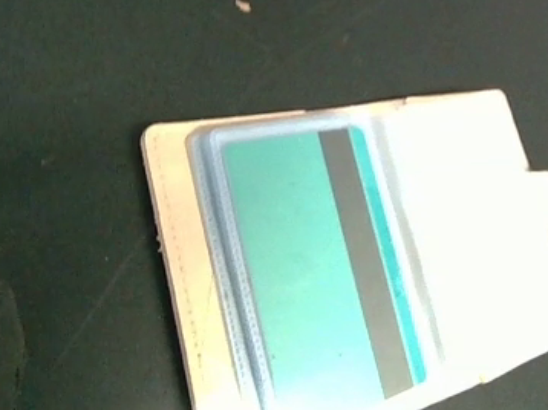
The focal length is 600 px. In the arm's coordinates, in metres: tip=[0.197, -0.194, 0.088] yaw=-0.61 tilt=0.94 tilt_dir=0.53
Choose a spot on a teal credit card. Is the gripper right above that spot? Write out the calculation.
Teal credit card: at (331, 318)
Where the gripper would land: (148, 335)
Offset right in the image ≈ 0.053 m
Offset up in the image ≈ 0.006 m
Image right, in the arm's axes = (cos(yaw), sin(yaw)) = (cos(-0.61), sin(-0.61)) = (0.820, -0.573)
Image up, in the arm's axes = (-sin(yaw), cos(yaw)) = (0.573, 0.820)
Move = offset right × image right + offset up × image up = 0.053 × (0.820, -0.573) + 0.006 × (0.573, 0.820) = (0.047, -0.025) m
New position = tip + move = (0.197, -0.194) + (0.047, -0.025) = (0.244, -0.219) m
Distance to move = √(0.047² + (-0.025)²) = 0.053 m
Lined up (within 0.02 m)? 0.053 ≥ 0.02, so no
